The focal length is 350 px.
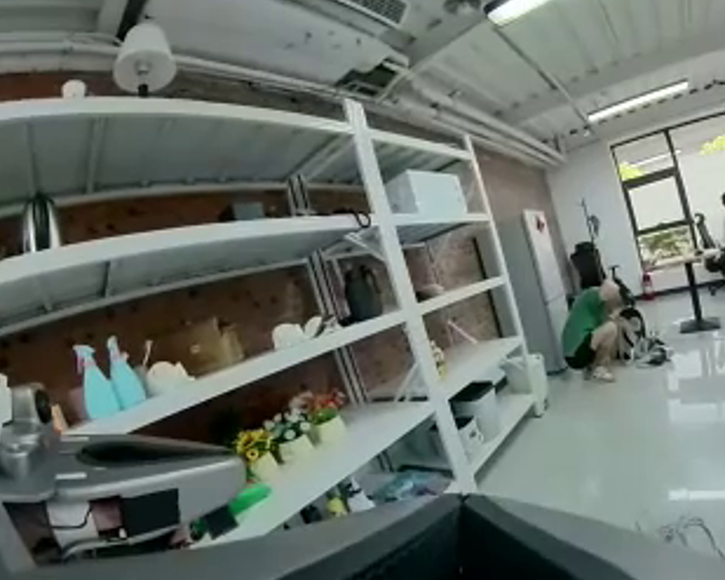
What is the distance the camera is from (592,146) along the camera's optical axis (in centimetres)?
436.0

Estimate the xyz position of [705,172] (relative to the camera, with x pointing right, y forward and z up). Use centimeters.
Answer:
(425.0, 317.4, 175.3)

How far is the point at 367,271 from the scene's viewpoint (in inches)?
55.72

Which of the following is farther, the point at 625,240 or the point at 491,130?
the point at 625,240

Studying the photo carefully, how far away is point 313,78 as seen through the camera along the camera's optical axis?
2.135 meters

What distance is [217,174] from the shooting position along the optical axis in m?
1.652

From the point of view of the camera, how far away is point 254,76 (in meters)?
1.881

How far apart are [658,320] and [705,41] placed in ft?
9.897

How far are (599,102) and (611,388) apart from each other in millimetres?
3743

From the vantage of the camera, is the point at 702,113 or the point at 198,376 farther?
the point at 702,113

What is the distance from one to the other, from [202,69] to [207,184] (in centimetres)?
60.3

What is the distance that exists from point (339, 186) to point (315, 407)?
1.353 m

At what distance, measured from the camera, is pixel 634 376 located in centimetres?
200.9

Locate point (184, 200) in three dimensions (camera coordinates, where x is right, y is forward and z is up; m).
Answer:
(-0.824, 1.657, 0.411)

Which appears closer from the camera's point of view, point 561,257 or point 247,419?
point 247,419

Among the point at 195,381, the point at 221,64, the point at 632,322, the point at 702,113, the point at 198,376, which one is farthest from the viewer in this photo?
the point at 702,113

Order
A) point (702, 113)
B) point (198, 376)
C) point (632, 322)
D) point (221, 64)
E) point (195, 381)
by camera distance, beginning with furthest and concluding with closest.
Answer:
point (702, 113)
point (632, 322)
point (221, 64)
point (198, 376)
point (195, 381)

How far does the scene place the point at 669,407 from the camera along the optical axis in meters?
1.430

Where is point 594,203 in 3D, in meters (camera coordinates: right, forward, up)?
(3.300, 4.446, 1.399)

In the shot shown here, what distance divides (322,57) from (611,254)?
4580 millimetres

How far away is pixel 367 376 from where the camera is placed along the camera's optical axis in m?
2.057

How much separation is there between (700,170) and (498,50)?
326.8cm

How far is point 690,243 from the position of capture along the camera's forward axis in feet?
11.153
